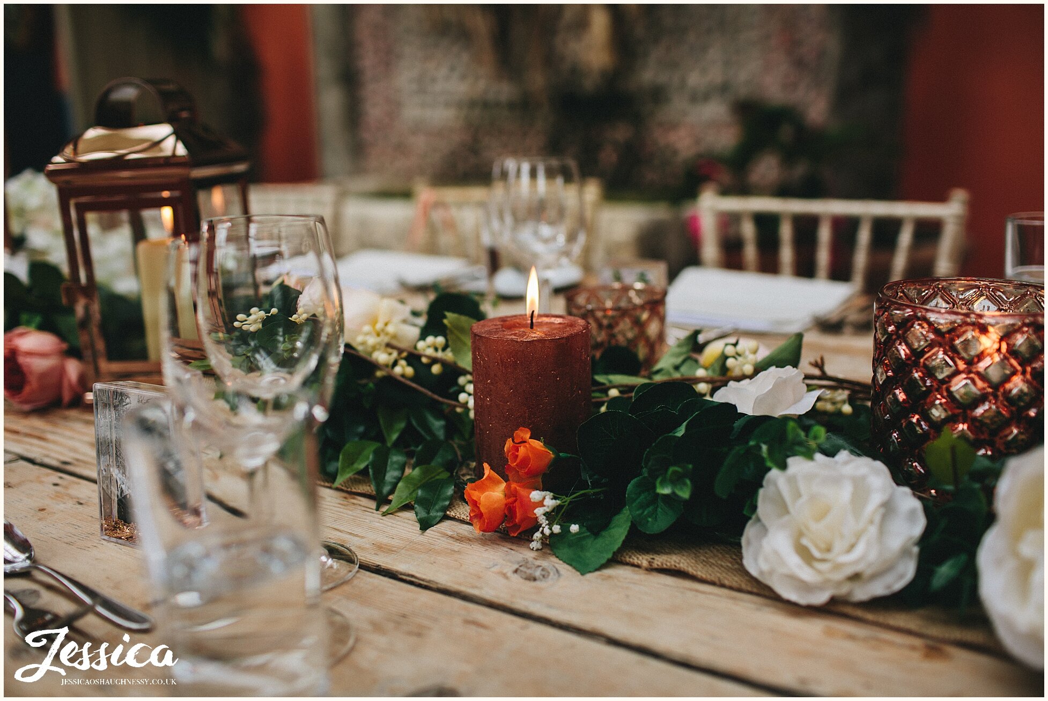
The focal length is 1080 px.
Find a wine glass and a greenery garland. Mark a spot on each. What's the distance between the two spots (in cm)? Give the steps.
Wine glass: pixel (256, 341), depth ≈ 59.0 cm
Greenery garland: pixel (636, 451), depth ≈ 62.7 cm
Gap across the image ≈ 22.2 cm
Depth gap = 62.7 - 59.0 = 3.7 cm
Total distance = √(gap across the image² + depth gap²) = √(22.2² + 3.7²) = 22.5 cm
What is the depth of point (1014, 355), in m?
0.566
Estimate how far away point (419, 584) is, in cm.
58.7
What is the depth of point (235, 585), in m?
0.482
